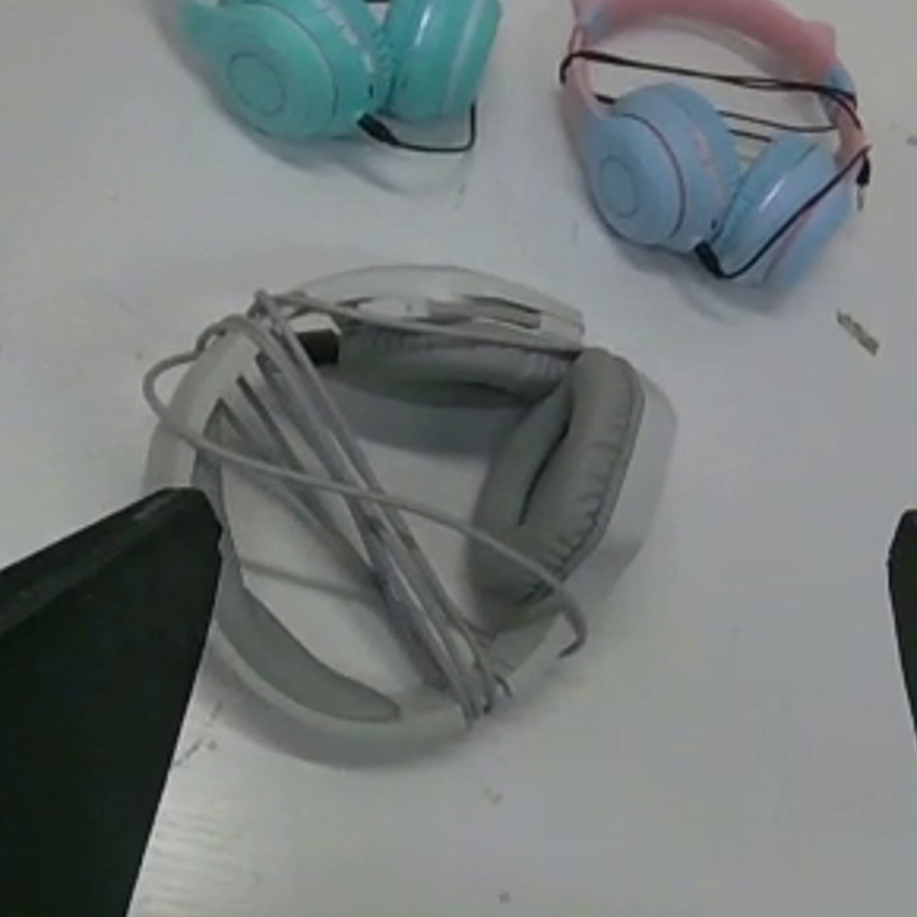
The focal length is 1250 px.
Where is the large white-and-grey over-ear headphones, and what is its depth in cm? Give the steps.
Location: (558, 523)
Opposite edges: (325, 279), (529, 686)
Apparent size = √((529 - 325)² + (686 - 279)²) = 455 px
Physical size ≈ 18.4 cm
Distance = focal length · physical size / apparent size = 1250 · 18.4 / 455 = 50.5 cm
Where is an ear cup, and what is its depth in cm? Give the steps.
Location: (656, 153)
Opposite edges: (625, 95), (699, 242)
Apparent size = √((699 - 625)² + (242 - 95)²) = 165 px
Physical size ≈ 8.4 cm
Distance = focal length · physical size / apparent size = 1250 · 8.4 / 165 = 63.6 cm
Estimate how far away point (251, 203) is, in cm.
60.1
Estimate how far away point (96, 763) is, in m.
0.118
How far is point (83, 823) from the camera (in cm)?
11.5
